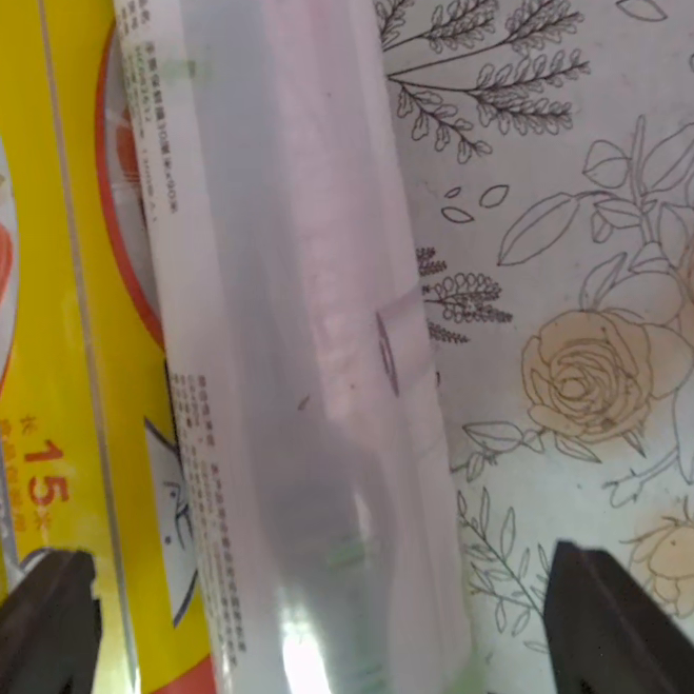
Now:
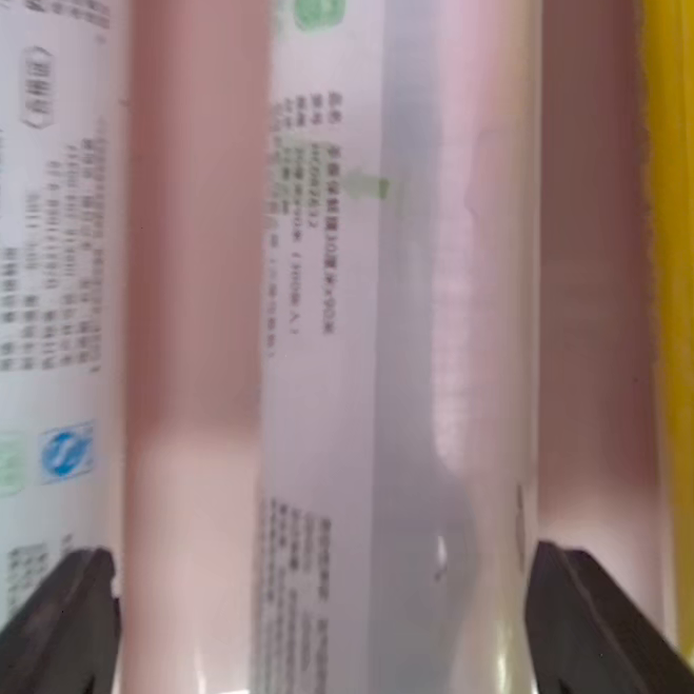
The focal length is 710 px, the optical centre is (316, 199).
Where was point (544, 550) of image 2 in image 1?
on the gripper
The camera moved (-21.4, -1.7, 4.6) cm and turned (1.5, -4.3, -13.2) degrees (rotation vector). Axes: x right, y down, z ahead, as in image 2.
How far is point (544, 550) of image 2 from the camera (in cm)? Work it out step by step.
In image 1: it moves with the camera, so can't triangulate
Estimated depth ≈ 9.3 cm
